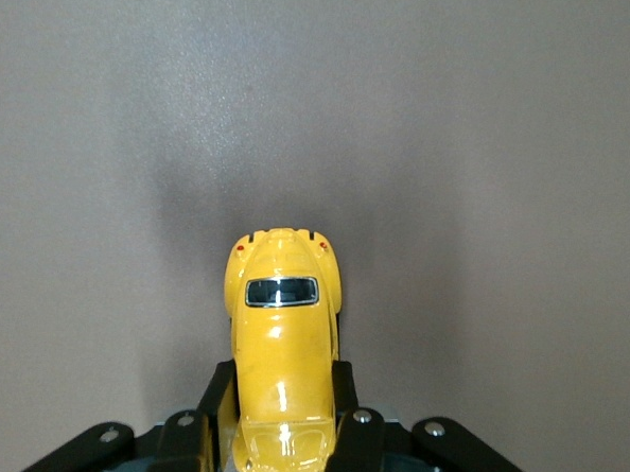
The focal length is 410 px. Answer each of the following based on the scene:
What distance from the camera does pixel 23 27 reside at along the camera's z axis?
0.517 feet

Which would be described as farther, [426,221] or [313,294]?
[426,221]

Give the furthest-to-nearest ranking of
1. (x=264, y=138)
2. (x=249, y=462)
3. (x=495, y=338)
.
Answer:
(x=495, y=338)
(x=264, y=138)
(x=249, y=462)

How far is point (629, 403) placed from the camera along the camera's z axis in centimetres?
20.3

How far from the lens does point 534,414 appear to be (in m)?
0.199

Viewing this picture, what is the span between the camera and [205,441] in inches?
4.20

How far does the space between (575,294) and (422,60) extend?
13.0 cm

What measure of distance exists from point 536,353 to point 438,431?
115mm

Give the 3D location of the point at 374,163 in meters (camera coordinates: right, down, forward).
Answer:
(0.026, -0.031, 0.177)

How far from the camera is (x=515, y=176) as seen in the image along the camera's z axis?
0.603 ft

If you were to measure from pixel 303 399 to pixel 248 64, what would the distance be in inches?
5.23

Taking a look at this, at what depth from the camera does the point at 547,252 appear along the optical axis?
7.46 inches

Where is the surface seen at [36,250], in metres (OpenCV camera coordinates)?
(-0.116, 0.006, 0.168)

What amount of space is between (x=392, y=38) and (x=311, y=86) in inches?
1.58

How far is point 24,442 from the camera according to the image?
0.177 meters

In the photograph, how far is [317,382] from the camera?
149 mm

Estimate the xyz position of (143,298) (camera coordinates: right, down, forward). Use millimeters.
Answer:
(-73, 27, 175)

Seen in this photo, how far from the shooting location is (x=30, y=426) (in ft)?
0.577

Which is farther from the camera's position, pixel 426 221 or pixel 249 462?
pixel 426 221

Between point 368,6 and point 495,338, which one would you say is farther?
point 495,338

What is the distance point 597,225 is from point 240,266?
16.4 centimetres

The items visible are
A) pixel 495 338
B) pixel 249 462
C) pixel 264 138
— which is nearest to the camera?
pixel 249 462

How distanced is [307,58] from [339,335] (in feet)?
0.395
